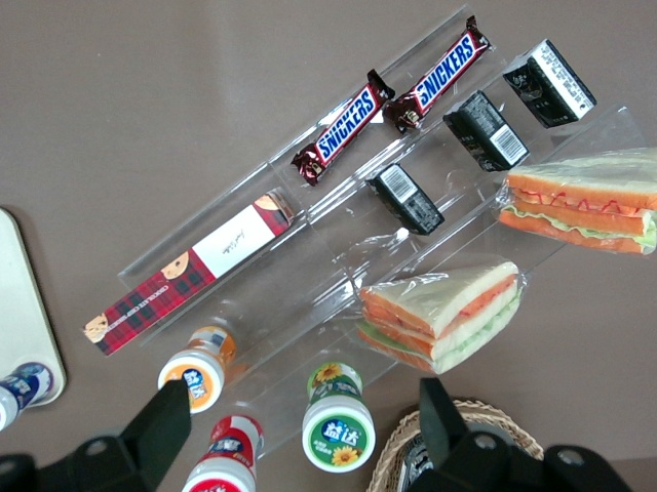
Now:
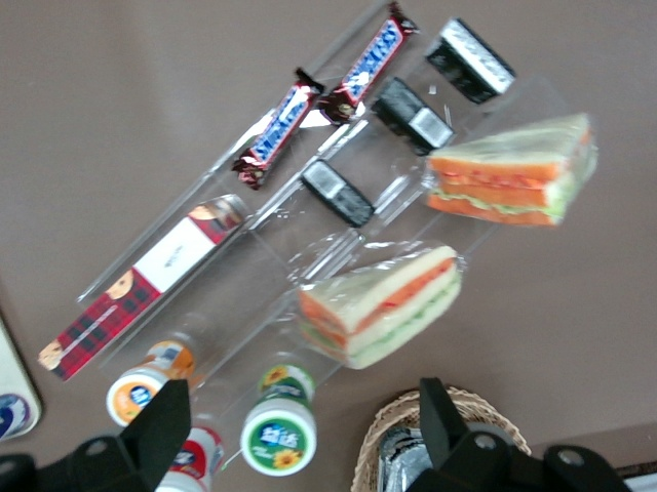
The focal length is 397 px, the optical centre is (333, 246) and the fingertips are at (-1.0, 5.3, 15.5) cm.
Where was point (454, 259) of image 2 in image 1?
[516, 276]
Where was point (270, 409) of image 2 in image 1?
[334, 405]
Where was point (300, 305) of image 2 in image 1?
[364, 305]
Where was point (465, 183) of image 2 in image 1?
[545, 203]
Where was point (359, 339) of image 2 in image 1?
[441, 345]
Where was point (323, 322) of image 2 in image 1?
[396, 324]
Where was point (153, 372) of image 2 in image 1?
[206, 356]
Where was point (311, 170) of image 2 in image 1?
[385, 173]
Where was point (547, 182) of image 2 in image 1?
[643, 211]
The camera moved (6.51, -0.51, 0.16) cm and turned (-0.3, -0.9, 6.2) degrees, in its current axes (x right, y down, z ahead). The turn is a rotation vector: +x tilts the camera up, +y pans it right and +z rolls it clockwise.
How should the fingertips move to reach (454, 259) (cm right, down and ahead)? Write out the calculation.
In image 1: (516, 276)
Lens distortion: small
With the camera's turn undone = (516, 276) rotated by (0.3, 0.9, -6.2) degrees = (526, 254)
Parallax in x = 526 − 454 = 72 px
Pixels from centre = 526 − 333 = 193 px
Depth = (focal length × move right − pixels from centre × move ahead) / parallax = (397 × 6.51 − 193 × 0.16) / 72 = (2584.47 − 30.88) / 72 = 2553.59 / 72 = 35.5 cm
Right of the camera = (x − centre x) × depth / focal length = (454 − 333) × 35.5 / 397 = 10.8 cm
Down from the camera = (y − centre y) × depth / focal length = (259 − 246) × 35.5 / 397 = 1.2 cm
Offset = (right, down, depth) − fingertips = (10.8, 1.2, 35.5) − (-1.0, 5.3, 15.5) = (11.8, -4.1, 20.0) cm
If I closed now, would that point be between the fingertips? no
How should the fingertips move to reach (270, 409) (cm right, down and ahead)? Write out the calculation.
In image 1: (334, 405)
Lens distortion: small
With the camera's turn undone = (334, 405) rotated by (0.3, 0.9, -6.2) degrees = (357, 401)
Parallax in x = 357 − 270 = 87 px
Pixels from centre = 357 − 333 = 24 px
Depth = (focal length × move right − pixels from centre × move ahead) / parallax = (397 × 6.51 − 24 × 0.16) / 87 = (2584.47 − 3.84) / 87 = 2580.63 / 87 = 29.7 cm
Right of the camera = (x − centre x) × depth / focal length = (270 − 333) × 29.7 / 397 = -4.7 cm
Down from the camera = (y − centre y) × depth / focal length = (409 − 246) × 29.7 / 397 = 12.2 cm
Offset = (right, down, depth) − fingertips = (-4.7, 12.2, 29.7) − (-1.0, 5.3, 15.5) = (-3.7, 6.9, 14.2) cm
If I closed now, would that point be between the fingertips? no
